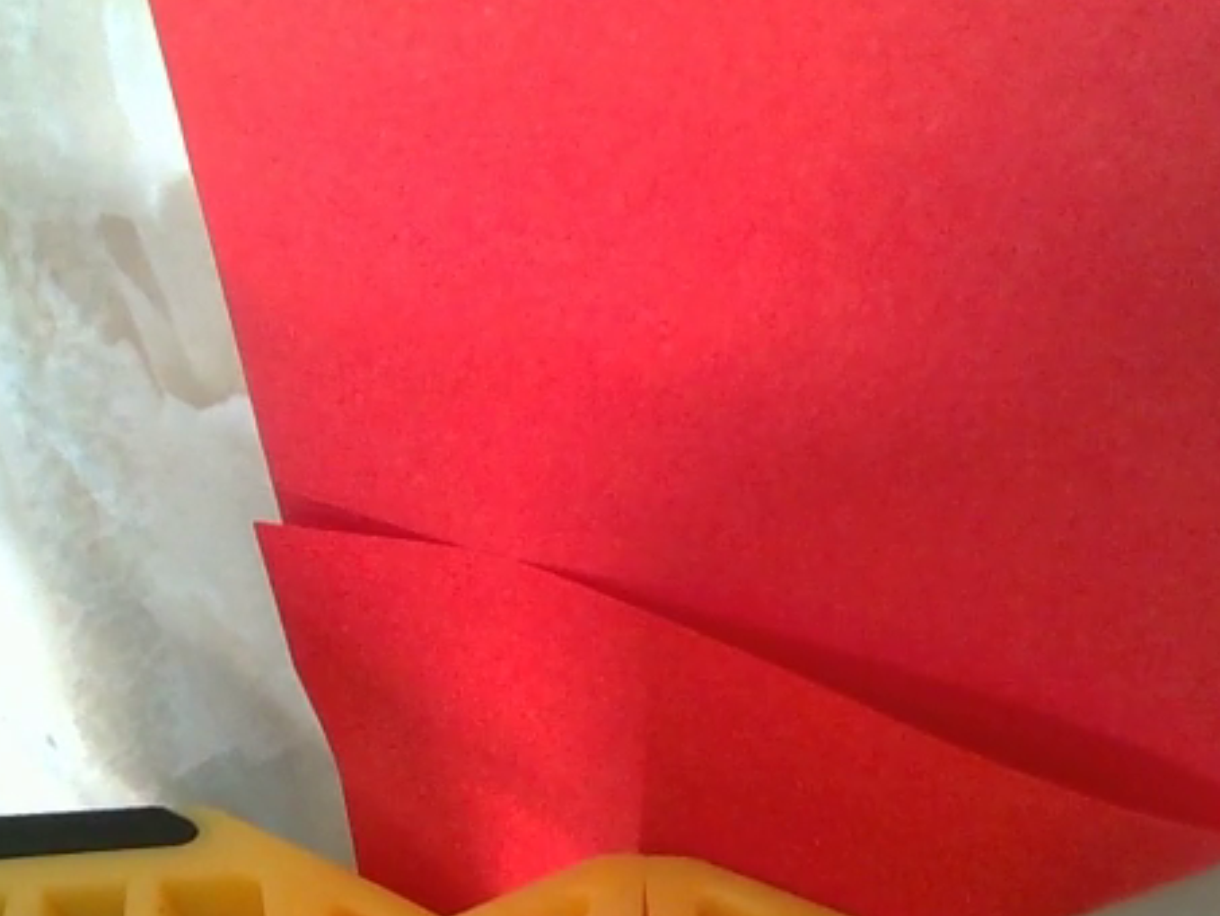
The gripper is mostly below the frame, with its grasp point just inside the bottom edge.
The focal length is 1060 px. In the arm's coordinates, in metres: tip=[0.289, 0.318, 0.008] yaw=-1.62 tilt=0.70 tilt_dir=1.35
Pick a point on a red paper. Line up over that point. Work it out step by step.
Red paper: pixel (857, 276)
Going straight down, the gripper lands at: (654, 904)
Gap right in the picture ≈ 0.018 m
Gap up in the picture ≈ 0.056 m
Picture right, in the arm's axes = (cos(yaw), sin(yaw)) = (cos(-1.62), sin(-1.62)) = (-0.049, -0.999)
Picture up, in the arm's axes = (-sin(yaw), cos(yaw)) = (0.999, -0.049)
Move = gap right × picture right + gap up × picture up = 0.018 × (-0.049, -0.999) + 0.056 × (0.999, -0.049) = (0.055, -0.021) m
Target = tip + move = (0.289, 0.318) + (0.055, -0.021) = (0.344, 0.297) m
Distance to move = √(0.055² + (-0.021)²) = 0.059 m
Lined up to begin with (within 0.02 m)? 0.059 ≥ 0.02, so no
